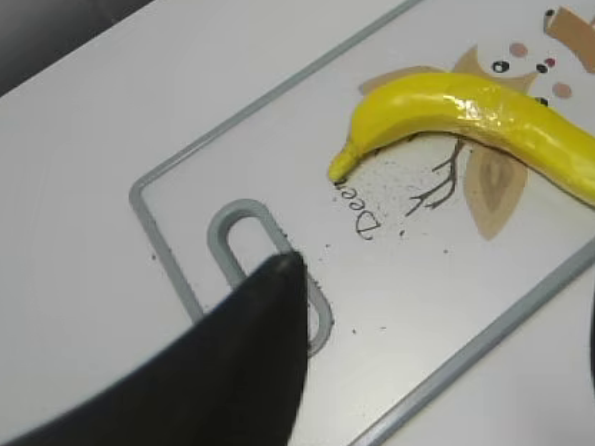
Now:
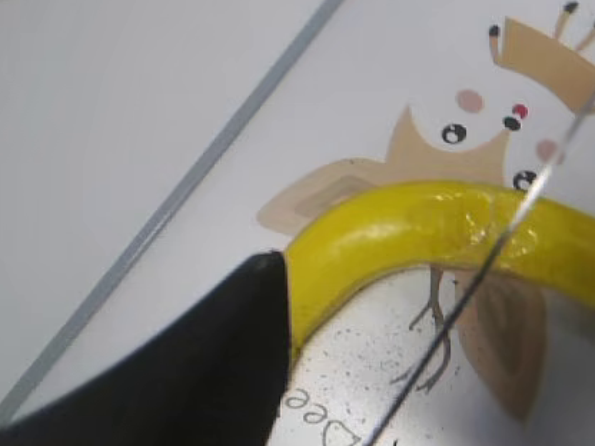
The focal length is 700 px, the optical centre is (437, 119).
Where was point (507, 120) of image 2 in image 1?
[539, 66]
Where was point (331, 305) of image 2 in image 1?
[387, 133]
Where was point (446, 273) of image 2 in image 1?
[467, 145]
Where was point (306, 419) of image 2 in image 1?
[350, 206]
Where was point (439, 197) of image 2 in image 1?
[473, 81]
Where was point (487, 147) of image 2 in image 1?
[519, 79]
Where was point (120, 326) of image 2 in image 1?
[260, 127]
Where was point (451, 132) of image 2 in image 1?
[499, 65]
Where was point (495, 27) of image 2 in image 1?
[551, 11]
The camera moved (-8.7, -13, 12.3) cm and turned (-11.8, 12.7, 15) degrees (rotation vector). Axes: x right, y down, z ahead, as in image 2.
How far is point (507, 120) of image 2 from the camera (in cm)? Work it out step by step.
In image 1: (539, 66)
Lens distortion: small
With the camera's turn undone = (539, 66) rotated by (11.8, -12.7, -15) degrees = (348, -87)
Disparity in y = -87 - 120 = -207 px
Pixels from centre = -87 - 119 = -206 px
Depth = (focal length * move down - pixels from centre * move ahead) / disparity = (700 * (-13) - (-206) * 12.3) / (-207) = (-9100 - (-2533.8)) / (-207) = -6566.2 / (-207) = 31.7 cm
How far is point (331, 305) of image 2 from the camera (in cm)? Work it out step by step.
In image 1: (387, 133)
Lens distortion: small
With the camera's turn undone = (387, 133) rotated by (11.8, -12.7, -15) degrees = (211, 20)
Disparity in y = 20 - 305 = -285 px
Pixels from centre = 20 - 119 = -99 px
Depth = (focal length * move down - pixels from centre * move ahead) / disparity = (700 * (-13) - (-99) * 12.3) / (-285) = (-9100 - (-1217.7)) / (-285) = -7882.3 / (-285) = 27.7 cm
